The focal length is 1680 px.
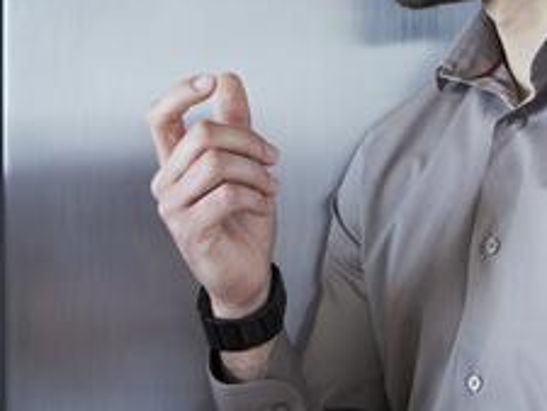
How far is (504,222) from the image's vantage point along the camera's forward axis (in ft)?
5.29

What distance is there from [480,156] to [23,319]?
1.87 ft

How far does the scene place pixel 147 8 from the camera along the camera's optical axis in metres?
1.91

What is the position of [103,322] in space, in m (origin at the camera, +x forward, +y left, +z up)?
(1.92, 0.19, -0.13)

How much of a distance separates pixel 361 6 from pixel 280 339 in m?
0.45

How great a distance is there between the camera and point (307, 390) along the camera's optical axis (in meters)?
1.74

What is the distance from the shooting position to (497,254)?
5.28 ft

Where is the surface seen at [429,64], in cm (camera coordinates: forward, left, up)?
(194, -18, 16)

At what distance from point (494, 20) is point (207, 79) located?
339 mm

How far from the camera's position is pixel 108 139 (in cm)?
191

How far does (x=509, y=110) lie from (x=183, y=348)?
51 cm

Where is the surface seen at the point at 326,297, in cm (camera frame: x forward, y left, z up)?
(184, -6, -10)

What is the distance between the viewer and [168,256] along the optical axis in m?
1.92

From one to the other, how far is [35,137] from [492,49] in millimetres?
530

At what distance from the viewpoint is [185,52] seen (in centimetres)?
191

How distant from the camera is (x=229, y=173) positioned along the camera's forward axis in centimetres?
157

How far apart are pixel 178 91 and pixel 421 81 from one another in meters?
0.45

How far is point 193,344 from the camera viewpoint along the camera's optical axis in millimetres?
1931
